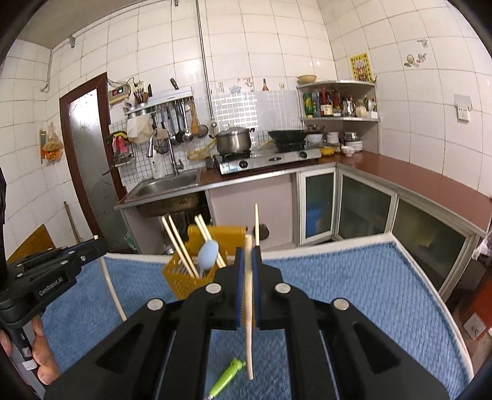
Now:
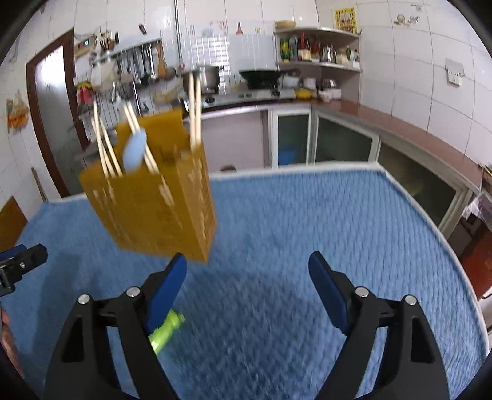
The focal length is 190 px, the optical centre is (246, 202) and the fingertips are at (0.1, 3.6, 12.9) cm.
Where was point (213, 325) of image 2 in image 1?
[264, 368]
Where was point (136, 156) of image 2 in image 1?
[211, 259]
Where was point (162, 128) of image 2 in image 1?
[229, 238]
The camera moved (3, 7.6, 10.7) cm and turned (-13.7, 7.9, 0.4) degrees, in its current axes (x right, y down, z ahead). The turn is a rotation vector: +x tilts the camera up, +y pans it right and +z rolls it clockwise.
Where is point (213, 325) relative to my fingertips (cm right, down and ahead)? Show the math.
In image 1: (264, 368)
Lens distortion: too large to triangulate
Depth ≈ 16.0 cm
Right of the camera ≈ -3.4 cm
Down from the camera ≈ 12.5 cm
From the fingertips = (right, down, depth) − fingertips = (-3.4, 12.5, 16.0) − (0.1, 3.6, 12.9) = (-3.5, 8.9, 3.1) cm
If I closed now, would that point be between the fingertips? no
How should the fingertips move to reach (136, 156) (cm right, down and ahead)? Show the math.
In image 1: (211, 259)
Lens distortion: too large to triangulate
Depth ≈ 19.1 cm
Right of the camera ≈ -12.8 cm
Down from the camera ≈ -5.3 cm
From the fingertips = (right, down, depth) − fingertips = (-12.8, -5.3, 19.1) − (0.1, 3.6, 12.9) = (-12.9, -8.9, 6.2) cm
If I closed now, would that point be between the fingertips? no
